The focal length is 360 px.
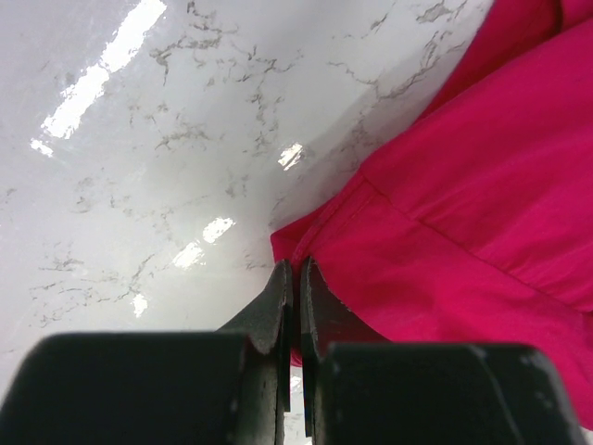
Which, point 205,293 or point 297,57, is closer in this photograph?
point 297,57

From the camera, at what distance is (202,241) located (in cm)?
16.0

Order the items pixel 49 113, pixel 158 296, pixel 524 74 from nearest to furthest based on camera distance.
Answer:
pixel 49 113, pixel 524 74, pixel 158 296

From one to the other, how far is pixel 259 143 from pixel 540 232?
158 mm

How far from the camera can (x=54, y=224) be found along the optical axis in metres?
0.14

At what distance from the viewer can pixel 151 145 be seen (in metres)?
0.14

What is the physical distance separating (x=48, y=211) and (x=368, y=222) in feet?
0.44

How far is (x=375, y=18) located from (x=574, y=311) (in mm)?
234

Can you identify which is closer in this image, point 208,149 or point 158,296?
point 208,149

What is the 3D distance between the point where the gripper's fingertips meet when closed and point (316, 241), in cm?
2.1

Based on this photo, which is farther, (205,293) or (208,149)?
(205,293)

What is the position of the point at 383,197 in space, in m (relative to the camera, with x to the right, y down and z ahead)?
(0.038, -0.012, 0.169)

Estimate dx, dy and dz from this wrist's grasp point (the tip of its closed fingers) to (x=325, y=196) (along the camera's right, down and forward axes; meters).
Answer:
(0.012, -0.031, 0.012)

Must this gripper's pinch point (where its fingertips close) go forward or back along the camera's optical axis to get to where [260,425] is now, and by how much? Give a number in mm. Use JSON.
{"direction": "back", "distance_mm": 92}

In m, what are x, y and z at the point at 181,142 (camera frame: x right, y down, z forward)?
(-0.045, -0.031, 0.137)

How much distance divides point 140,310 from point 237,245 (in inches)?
2.25

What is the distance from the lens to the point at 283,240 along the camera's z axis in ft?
0.54

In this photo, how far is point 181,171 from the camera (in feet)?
0.47

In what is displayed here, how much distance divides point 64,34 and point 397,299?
0.19 metres

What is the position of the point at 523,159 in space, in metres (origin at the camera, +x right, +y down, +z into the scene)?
(0.103, -0.030, 0.166)

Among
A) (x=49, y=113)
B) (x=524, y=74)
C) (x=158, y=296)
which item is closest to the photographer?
(x=49, y=113)

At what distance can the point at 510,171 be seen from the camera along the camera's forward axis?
0.556 ft

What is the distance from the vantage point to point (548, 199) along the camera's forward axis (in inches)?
7.18

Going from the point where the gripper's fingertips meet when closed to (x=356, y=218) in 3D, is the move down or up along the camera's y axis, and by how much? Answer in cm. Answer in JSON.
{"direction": "up", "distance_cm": 2.1}

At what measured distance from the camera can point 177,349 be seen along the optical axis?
3.4 centimetres

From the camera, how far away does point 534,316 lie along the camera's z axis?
23.1 cm

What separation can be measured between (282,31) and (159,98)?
0.05 metres
